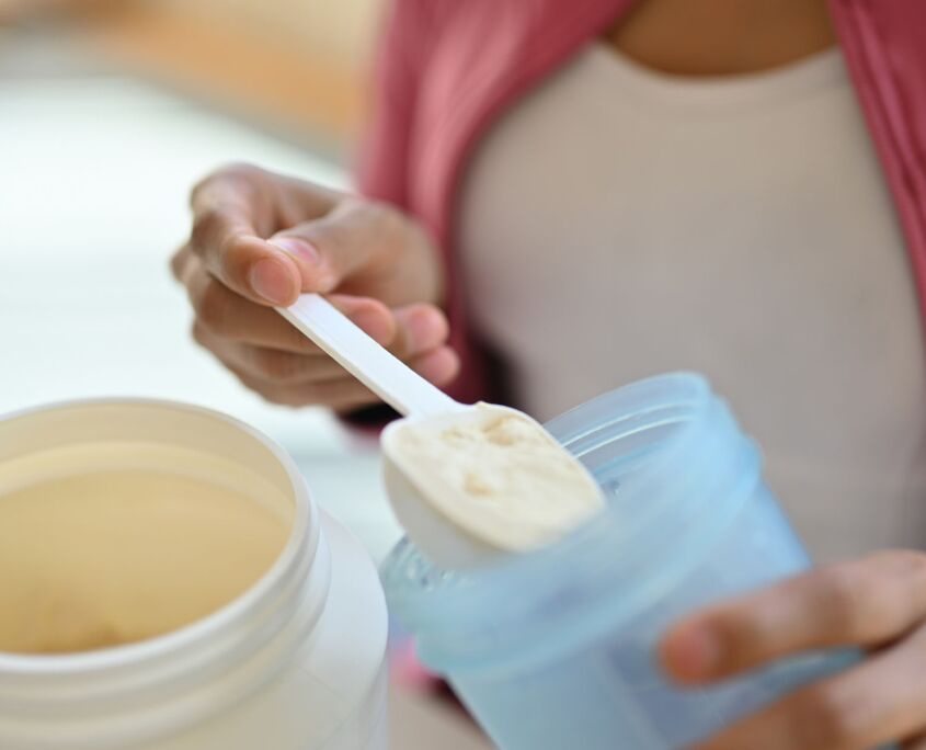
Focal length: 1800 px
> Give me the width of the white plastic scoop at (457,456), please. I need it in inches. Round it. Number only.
2
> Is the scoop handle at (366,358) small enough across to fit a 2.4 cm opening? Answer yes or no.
yes
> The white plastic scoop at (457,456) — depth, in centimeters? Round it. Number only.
53
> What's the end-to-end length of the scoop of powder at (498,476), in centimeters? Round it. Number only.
6
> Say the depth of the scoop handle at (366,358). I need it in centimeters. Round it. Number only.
58
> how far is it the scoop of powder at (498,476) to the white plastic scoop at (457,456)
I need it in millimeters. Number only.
14
